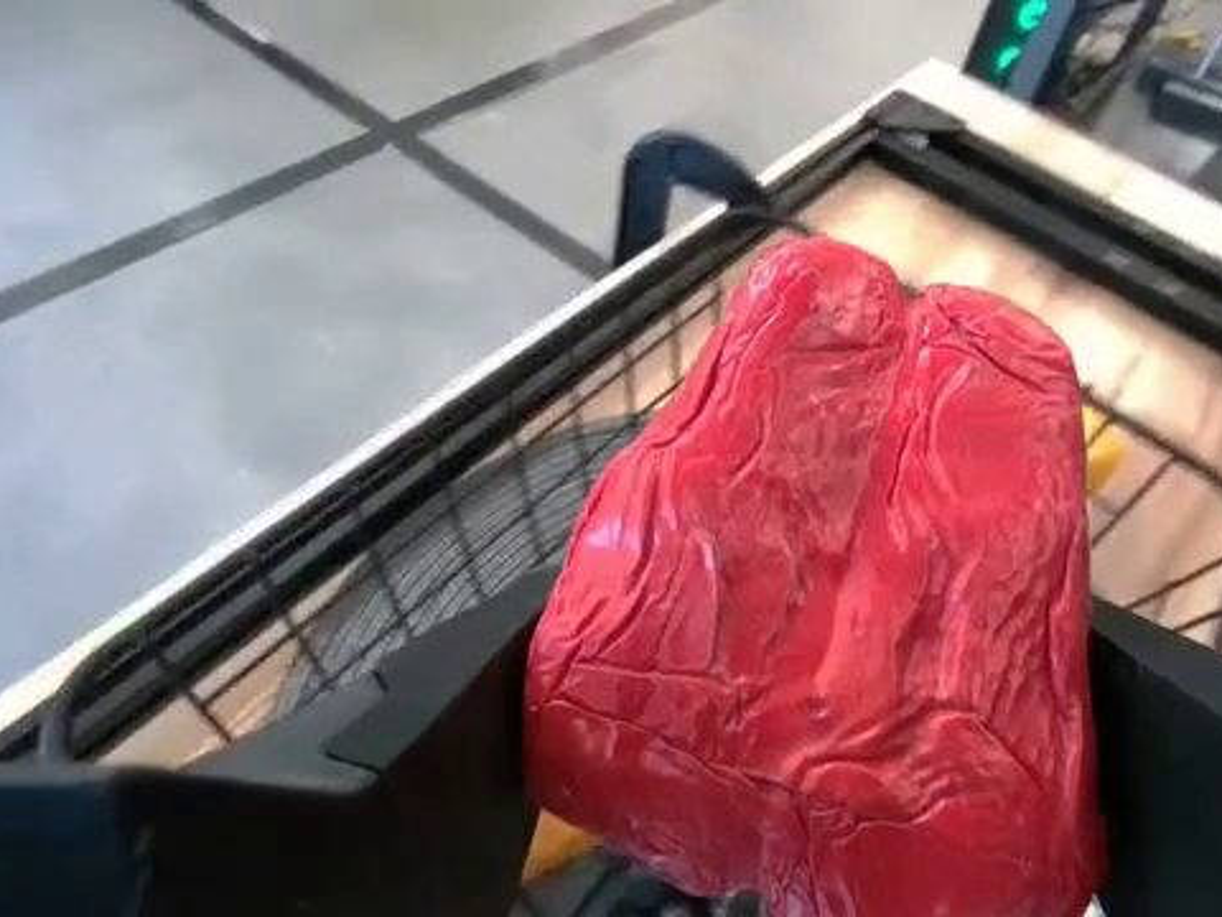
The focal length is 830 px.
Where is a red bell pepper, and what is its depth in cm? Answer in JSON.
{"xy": [828, 612], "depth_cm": 8.3}
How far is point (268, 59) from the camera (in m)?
2.002
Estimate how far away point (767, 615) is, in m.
0.082
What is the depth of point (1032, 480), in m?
0.090
